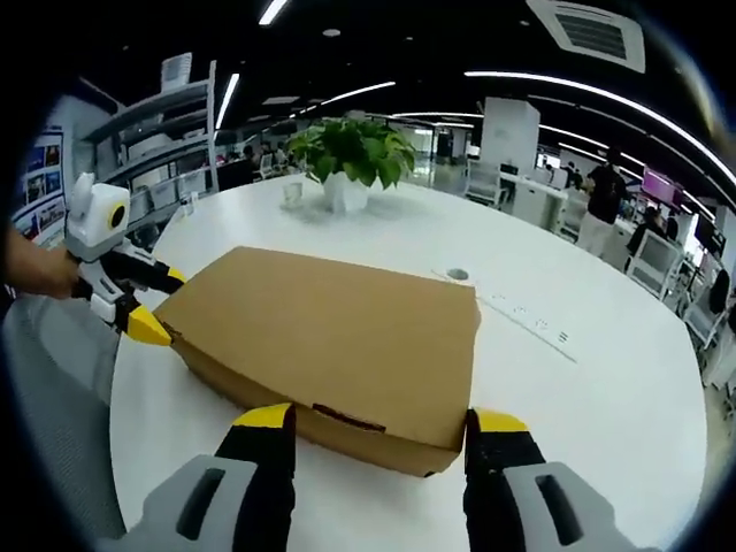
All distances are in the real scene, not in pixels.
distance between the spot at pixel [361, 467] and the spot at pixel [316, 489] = 0.043 meters.
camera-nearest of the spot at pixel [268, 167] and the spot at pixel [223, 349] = The spot at pixel [223, 349].
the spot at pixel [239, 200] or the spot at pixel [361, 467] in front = The spot at pixel [361, 467].
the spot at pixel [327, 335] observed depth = 0.154 meters.
